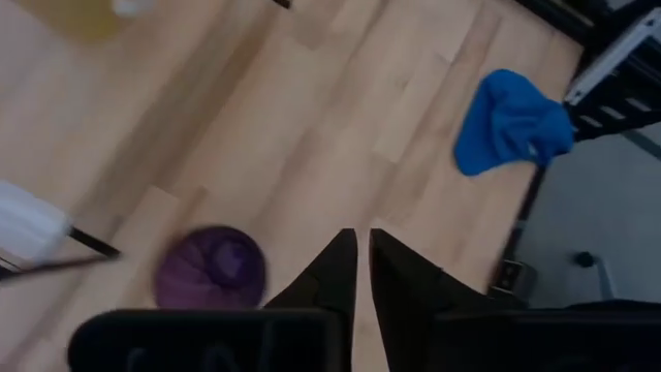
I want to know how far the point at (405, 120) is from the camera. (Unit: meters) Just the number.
0.494

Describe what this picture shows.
A blurry view past a black gripper looks down on a wooden surface with a round purple object, a crumpled blue cloth and parts of other items at the edges.

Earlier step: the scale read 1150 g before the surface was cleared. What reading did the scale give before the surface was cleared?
1150 g

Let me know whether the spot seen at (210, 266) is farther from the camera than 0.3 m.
yes

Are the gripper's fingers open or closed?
Almost fully closed

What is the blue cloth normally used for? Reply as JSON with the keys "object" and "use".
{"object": "blue cloth", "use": "wiping and cleaning surfaces"}

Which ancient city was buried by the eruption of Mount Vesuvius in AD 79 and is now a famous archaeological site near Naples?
The city was Pompeii.

